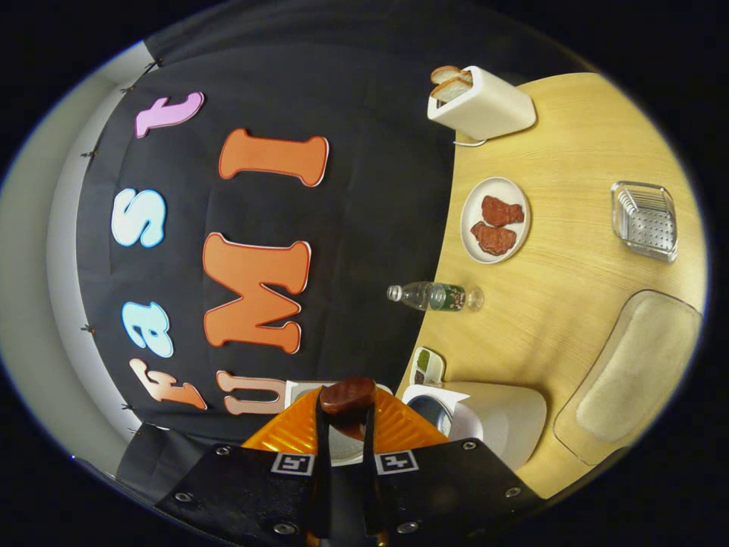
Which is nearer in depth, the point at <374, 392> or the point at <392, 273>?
point at <374, 392>
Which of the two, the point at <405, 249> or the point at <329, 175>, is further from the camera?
point at <405, 249>
